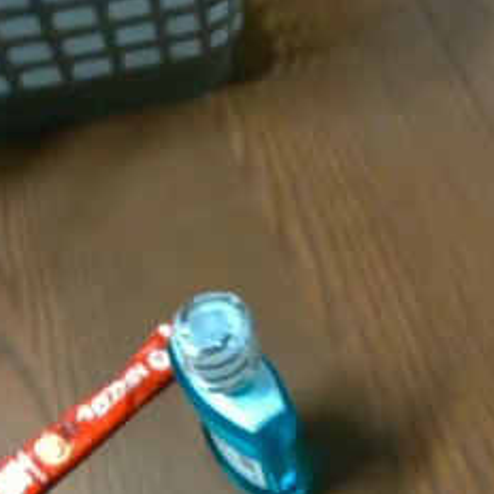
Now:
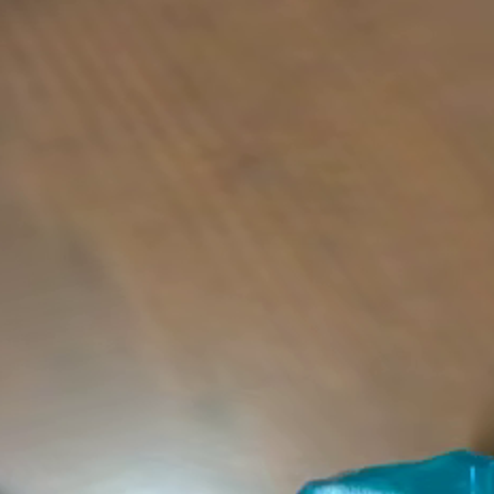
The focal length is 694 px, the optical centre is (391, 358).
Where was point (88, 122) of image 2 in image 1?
[301, 183]
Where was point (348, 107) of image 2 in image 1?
[439, 213]
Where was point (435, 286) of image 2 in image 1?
[466, 302]
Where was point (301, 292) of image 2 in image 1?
[395, 287]
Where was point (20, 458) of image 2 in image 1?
hidden
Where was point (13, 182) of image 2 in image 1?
[253, 198]
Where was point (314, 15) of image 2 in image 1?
[430, 170]
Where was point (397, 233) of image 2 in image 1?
[451, 274]
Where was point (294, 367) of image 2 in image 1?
[384, 320]
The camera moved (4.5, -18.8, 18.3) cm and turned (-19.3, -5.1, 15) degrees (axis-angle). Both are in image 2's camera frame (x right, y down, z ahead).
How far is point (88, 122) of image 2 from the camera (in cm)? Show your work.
Match in image 1: (301, 183)
Lens distortion: small
Without the rotation = (301, 183) rotated by (19.3, 5.1, -15) degrees = (273, -66)
Shift in y = -66 - 122 = -188 px
Pixels from centre = -66 - 358 = -424 px
Depth = (focal length * move down - pixels from centre * move ahead) / shift = (694 * (-18.8) - (-424) * 18.3) / (-188) = (-13047.2 - (-7759.2)) / (-188) = -5288 / (-188) = 28.1 cm
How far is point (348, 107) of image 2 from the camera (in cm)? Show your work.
Match in image 1: (439, 213)
Lens distortion: small
Without the rotation = (439, 213) rotated by (19.3, 5.1, -15) degrees = (434, -79)
Shift in y = -79 - 107 = -186 px
Pixels from centre = -79 - 358 = -437 px
Depth = (focal length * move down - pixels from centre * move ahead) / shift = (694 * (-18.8) - (-437) * 18.3) / (-186) = (-13047.2 - (-7997.1)) / (-186) = -5050.1 / (-186) = 27.2 cm
